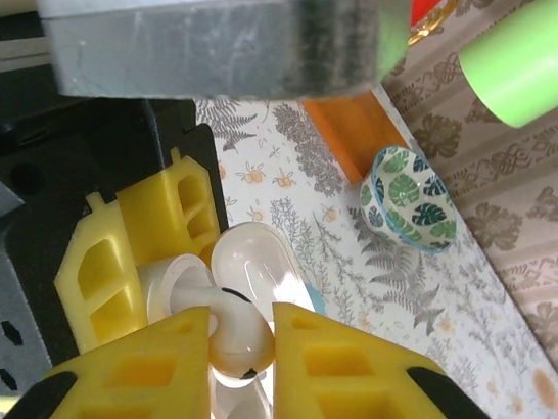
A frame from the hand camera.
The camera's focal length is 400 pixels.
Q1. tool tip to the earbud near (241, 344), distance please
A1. The fingertips are 9 mm from the earbud near (241, 344).

